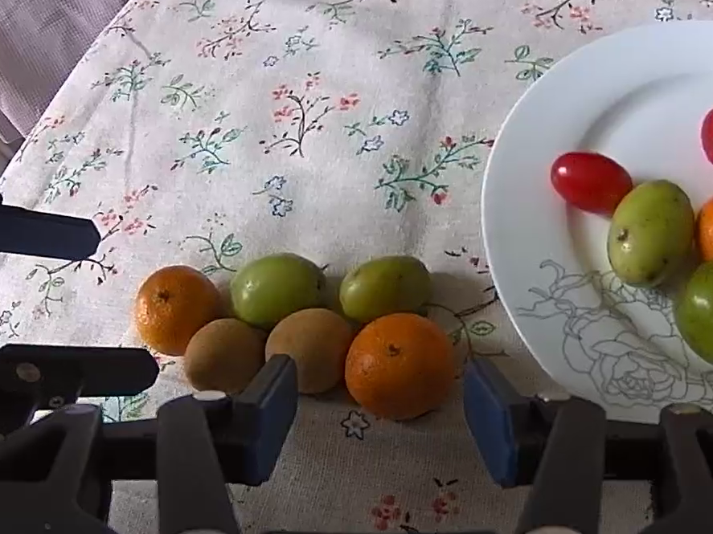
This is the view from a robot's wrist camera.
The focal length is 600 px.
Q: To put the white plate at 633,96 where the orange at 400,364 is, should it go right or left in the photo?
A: Left.
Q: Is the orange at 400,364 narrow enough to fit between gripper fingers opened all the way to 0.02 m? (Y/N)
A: N.
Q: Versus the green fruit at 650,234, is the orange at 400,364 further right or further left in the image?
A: Left.
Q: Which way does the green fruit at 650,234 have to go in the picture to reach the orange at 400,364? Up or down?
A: Down.
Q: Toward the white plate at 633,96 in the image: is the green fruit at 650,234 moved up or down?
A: Up.
